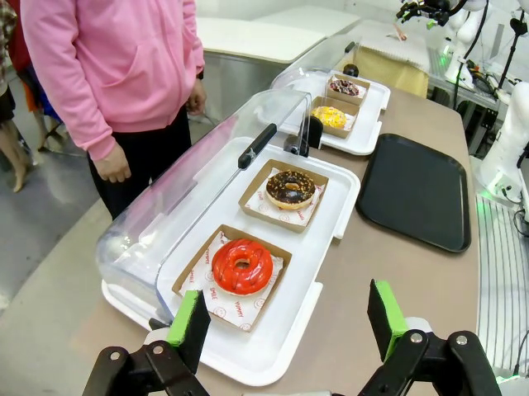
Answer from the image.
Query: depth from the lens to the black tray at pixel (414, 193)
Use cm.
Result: roughly 62cm
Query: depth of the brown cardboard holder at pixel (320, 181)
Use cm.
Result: roughly 60cm
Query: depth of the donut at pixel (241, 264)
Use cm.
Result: roughly 45cm
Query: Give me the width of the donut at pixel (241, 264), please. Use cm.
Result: roughly 9cm
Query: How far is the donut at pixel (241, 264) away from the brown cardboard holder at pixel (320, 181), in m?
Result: roughly 0.25m
